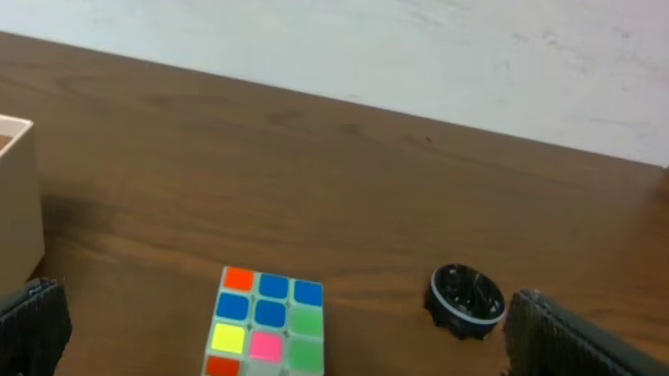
What is the two-direction offset between the gripper axis and the colourful puzzle cube? No need to be exact. left: 9 millimeters / down: 111 millimeters
Would the gripper still be short of the colourful puzzle cube after advancing 100 millimeters in the direction it points? Write 1 for yes and 0 for no. 0
